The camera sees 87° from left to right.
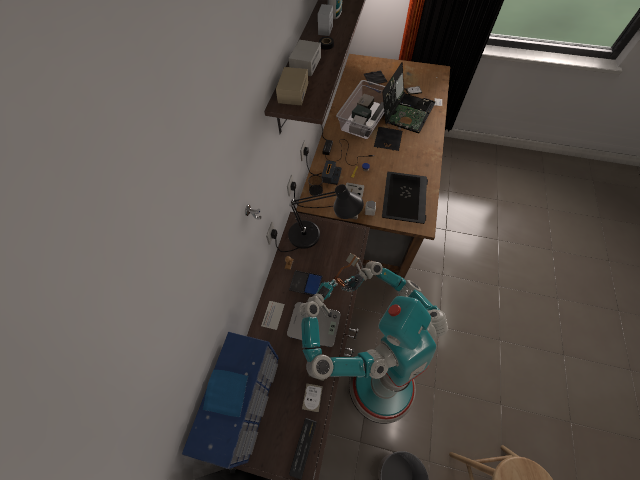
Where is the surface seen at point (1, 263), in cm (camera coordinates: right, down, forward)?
(-41.8, 3.1, 44.4)

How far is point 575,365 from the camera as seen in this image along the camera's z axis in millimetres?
2197

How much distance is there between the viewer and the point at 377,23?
100.47 inches

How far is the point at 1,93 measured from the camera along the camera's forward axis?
0.405 metres

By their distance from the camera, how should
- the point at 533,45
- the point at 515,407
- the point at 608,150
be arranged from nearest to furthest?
the point at 515,407 → the point at 533,45 → the point at 608,150

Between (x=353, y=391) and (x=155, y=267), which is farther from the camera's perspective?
(x=353, y=391)

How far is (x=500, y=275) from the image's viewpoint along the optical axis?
8.275 ft

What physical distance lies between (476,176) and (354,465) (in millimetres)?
2445

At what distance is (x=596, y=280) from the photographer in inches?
97.98

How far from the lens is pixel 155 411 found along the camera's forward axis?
909 millimetres

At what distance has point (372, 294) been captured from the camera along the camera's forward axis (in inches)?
97.02

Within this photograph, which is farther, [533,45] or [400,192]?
[533,45]

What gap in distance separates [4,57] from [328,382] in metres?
1.393

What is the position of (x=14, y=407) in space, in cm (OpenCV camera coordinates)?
(-45.4, 24.9, 50.4)

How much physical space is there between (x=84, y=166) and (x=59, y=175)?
4.6cm

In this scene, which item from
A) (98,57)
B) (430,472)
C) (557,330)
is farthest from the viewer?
(557,330)

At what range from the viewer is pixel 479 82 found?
2745 mm

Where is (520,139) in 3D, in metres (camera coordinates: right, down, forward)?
(1.828, -0.916, 3.087)

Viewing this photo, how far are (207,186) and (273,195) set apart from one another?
0.633m

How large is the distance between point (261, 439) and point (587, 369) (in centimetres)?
213.0

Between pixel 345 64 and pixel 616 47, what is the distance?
192.8 centimetres

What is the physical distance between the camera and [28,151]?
0.449 meters

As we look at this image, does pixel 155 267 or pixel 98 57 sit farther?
pixel 155 267
